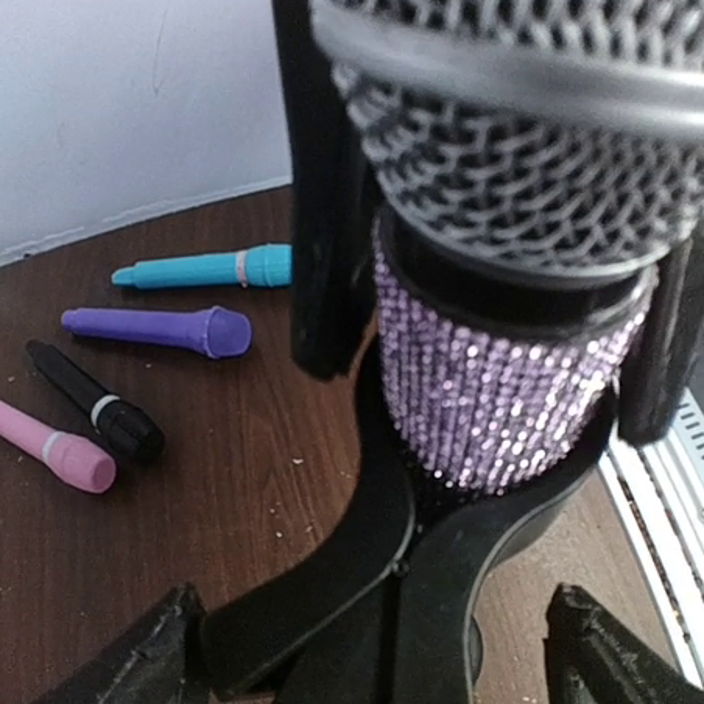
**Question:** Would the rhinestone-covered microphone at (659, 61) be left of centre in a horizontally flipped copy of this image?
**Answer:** yes

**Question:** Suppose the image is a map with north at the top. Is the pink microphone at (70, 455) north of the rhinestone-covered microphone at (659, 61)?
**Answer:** no

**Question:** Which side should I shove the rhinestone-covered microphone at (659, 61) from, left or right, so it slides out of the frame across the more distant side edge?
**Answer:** right

